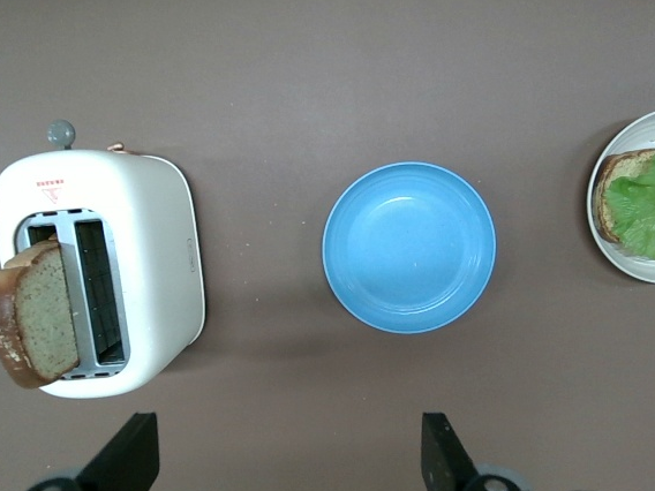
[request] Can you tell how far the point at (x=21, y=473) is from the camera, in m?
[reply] 0.581
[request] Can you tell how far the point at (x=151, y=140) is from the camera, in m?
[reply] 0.525
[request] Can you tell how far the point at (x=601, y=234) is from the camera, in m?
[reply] 0.524
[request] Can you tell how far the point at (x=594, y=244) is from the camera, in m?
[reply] 0.538
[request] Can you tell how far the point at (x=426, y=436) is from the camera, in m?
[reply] 0.144
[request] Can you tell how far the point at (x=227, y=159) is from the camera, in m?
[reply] 0.528
